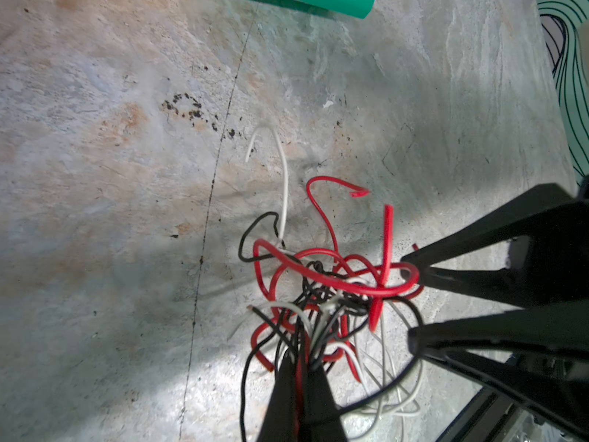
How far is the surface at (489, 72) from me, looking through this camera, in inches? The surface at (489, 72) sits 13.3 in from the camera.
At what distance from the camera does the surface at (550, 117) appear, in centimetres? The estimated depth of the surface at (550, 117) from the camera is 42.2 cm.
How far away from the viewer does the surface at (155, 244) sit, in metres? Seen from the camera, the surface at (155, 244) lies at a depth of 0.135 m.
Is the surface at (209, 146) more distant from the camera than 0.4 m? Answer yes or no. No
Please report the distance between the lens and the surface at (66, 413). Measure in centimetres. Along the camera's viewing axis, the surface at (66, 413) is 11.1 cm out.
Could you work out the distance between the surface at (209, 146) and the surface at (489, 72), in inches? The actual distance between the surface at (209, 146) and the surface at (489, 72) is close to 15.5 in.
